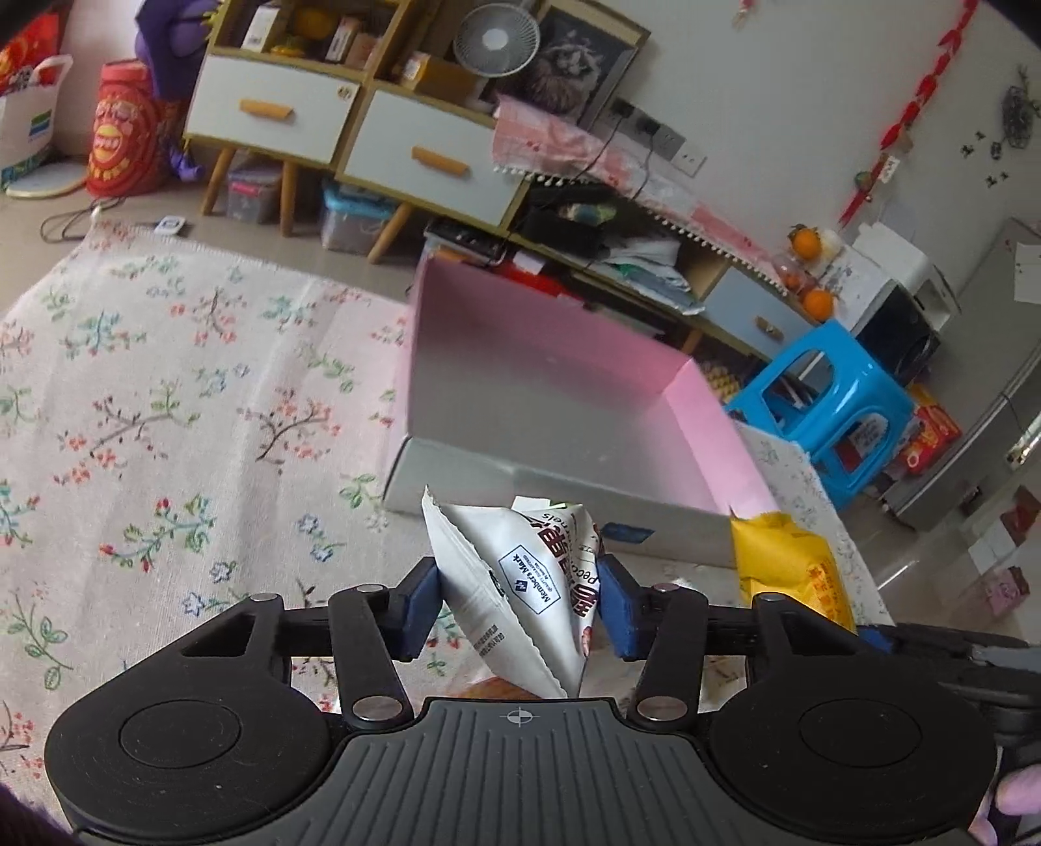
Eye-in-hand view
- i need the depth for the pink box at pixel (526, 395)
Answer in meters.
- ~0.336 meters
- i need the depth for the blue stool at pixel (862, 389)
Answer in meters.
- ~0.917 meters
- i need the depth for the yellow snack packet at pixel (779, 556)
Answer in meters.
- ~0.201 meters
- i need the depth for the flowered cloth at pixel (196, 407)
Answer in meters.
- ~0.204 meters
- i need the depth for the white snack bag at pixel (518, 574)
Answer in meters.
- ~0.130 meters
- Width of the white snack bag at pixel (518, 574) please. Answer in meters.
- ~0.043 meters
